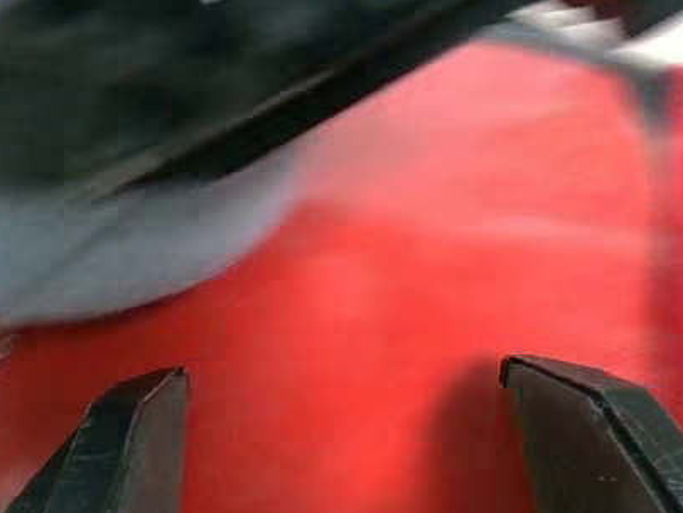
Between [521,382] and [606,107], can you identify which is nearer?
[521,382]

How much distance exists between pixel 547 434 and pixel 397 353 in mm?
30

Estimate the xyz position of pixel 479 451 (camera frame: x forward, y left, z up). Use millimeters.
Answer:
(103, -21, -30)

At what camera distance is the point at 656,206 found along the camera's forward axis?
0.138 m

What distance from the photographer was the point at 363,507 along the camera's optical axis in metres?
0.096

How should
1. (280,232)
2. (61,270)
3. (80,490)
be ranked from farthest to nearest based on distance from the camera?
(280,232) → (61,270) → (80,490)

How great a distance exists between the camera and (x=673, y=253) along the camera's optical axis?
130mm

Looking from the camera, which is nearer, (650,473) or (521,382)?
(650,473)

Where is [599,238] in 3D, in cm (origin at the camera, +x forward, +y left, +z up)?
(13.2, -4.9, 0.3)

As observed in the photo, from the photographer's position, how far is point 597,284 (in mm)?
125

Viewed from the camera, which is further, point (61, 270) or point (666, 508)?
point (61, 270)

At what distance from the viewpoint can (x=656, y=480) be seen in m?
0.068

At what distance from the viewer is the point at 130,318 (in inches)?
4.18

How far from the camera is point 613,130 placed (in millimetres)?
151

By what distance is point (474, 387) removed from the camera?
11.0cm

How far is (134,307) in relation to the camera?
10.5 centimetres

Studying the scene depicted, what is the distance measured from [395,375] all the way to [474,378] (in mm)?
13

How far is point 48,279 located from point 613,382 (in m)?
0.075

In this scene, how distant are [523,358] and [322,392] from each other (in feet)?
0.101

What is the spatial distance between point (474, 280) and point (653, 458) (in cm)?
5.6

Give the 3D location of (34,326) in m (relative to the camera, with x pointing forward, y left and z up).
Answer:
(0.099, 0.048, -0.011)

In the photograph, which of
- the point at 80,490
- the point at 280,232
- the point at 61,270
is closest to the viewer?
the point at 80,490

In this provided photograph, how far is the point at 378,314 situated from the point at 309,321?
0.48 inches
